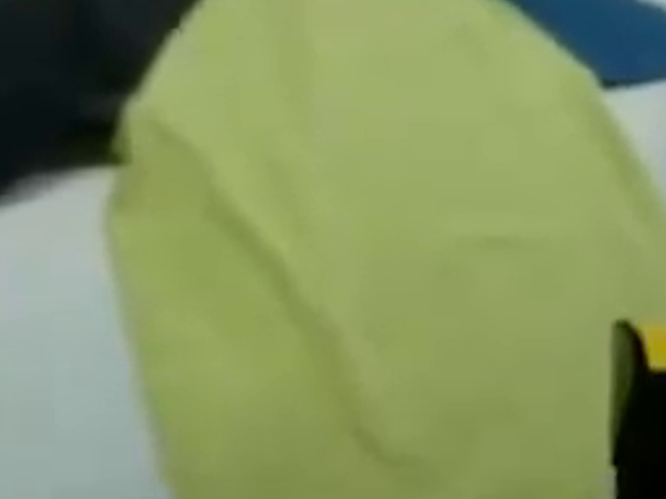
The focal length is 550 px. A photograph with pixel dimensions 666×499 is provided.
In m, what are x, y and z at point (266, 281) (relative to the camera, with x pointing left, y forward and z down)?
(0.029, 0.245, 0.015)

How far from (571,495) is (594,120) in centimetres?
24.9

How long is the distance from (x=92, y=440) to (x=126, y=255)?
0.082m

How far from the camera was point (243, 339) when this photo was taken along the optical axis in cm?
23.4

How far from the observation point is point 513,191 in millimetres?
309

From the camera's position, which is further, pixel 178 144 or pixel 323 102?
pixel 323 102

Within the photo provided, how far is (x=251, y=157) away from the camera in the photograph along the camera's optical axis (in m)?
0.257

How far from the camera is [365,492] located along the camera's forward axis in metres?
0.229

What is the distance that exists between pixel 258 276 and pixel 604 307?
0.205 meters

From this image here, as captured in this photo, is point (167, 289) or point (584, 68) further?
point (584, 68)

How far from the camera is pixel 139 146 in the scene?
0.243 m

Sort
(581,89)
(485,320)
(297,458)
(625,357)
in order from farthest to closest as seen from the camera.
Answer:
(581,89), (485,320), (297,458), (625,357)

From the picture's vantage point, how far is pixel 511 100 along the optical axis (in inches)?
13.15

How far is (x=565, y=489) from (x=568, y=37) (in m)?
0.329

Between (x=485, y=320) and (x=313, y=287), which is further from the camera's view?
(x=485, y=320)

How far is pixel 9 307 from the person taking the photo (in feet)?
0.673

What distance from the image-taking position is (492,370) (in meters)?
0.268

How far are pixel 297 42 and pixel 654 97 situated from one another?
1.069 feet

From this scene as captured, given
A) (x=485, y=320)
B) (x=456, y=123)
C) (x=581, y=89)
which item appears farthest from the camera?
(x=581, y=89)

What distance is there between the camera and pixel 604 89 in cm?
39.1

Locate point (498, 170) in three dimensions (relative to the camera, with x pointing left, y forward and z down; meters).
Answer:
(-0.096, 0.310, -0.043)

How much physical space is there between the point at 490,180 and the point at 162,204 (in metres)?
0.179

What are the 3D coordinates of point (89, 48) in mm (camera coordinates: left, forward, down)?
(127, 253, -100)
